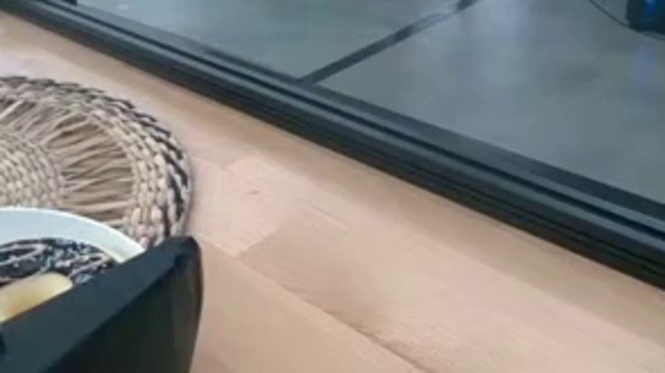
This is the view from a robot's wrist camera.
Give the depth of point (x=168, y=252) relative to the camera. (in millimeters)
101 millimeters

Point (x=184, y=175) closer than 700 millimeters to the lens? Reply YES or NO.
YES

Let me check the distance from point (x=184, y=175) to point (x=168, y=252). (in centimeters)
33.0 centimeters

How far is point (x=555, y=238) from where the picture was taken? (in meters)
0.352 meters

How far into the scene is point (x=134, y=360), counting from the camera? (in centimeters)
8.7 centimeters

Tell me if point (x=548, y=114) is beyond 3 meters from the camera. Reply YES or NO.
NO

